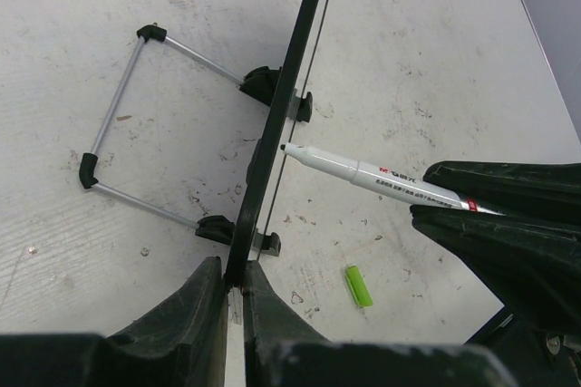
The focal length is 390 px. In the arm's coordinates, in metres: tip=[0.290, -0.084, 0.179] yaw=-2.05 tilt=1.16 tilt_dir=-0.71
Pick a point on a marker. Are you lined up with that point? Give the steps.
Marker: pixel (381, 180)
Going straight down, the gripper lands at: (141, 287)
Gap right in the image ≈ 0.048 m
Gap up in the image ≈ 0.033 m
Image right, in the arm's axes = (cos(yaw), sin(yaw)) = (cos(-2.05), sin(-2.05)) = (-0.461, -0.887)
Image up, in the arm's axes = (-sin(yaw), cos(yaw)) = (0.887, -0.461)
Move = gap right * image right + gap up * image up = 0.048 * (-0.461, -0.887) + 0.033 * (0.887, -0.461) = (0.007, -0.058) m
Target = tip + move = (0.290, -0.084) + (0.007, -0.058) = (0.297, -0.142) m
Length of the move = sqrt(0.007^2 + (-0.058)^2) = 0.058 m
Lined up (within 0.02 m)? 0.058 >= 0.02, so no
